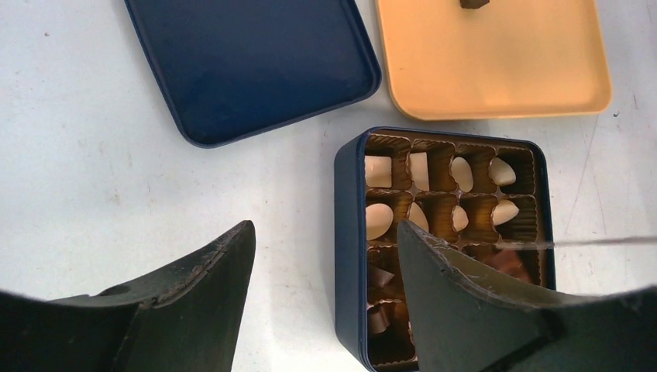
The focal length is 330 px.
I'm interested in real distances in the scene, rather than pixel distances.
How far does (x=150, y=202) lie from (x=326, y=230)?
141mm

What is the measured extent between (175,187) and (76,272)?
0.09 m

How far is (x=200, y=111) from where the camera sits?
26.7 cm

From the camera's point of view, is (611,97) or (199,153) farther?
(611,97)

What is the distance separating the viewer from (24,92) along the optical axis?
0.763 feet

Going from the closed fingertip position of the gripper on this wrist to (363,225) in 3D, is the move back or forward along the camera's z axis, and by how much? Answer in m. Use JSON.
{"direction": "forward", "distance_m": 0.094}

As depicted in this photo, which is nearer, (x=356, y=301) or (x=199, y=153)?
(x=356, y=301)

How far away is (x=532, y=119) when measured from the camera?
380 millimetres

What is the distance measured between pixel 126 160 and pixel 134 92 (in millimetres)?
53

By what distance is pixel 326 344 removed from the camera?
27.9 centimetres

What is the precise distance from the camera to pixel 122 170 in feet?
0.81

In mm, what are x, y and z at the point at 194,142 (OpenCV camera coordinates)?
(-106, -34, 259)

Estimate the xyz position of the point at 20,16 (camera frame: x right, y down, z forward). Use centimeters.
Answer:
(-22.2, -12.2, 23.7)

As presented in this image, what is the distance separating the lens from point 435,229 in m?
0.30

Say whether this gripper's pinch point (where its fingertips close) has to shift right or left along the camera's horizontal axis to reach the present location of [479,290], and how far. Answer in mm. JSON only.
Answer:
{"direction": "right", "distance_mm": 35}

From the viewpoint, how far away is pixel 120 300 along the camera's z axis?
0.210 feet

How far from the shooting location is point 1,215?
22.1cm

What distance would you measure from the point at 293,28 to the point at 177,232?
0.664ft

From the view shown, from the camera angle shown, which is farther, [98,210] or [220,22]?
[220,22]

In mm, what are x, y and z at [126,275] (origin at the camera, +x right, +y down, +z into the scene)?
(-148, 64, 239)

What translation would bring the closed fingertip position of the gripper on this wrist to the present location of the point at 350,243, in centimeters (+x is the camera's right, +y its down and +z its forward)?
(1.8, 2.6, 10.8)

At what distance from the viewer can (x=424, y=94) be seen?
33.5 cm

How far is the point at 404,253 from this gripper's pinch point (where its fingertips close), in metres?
0.04

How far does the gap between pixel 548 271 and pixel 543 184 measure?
0.08 meters

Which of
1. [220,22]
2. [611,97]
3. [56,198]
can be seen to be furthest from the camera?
[611,97]

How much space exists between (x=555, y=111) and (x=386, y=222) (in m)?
0.27

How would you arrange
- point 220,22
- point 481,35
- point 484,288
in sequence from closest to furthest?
point 484,288 → point 220,22 → point 481,35
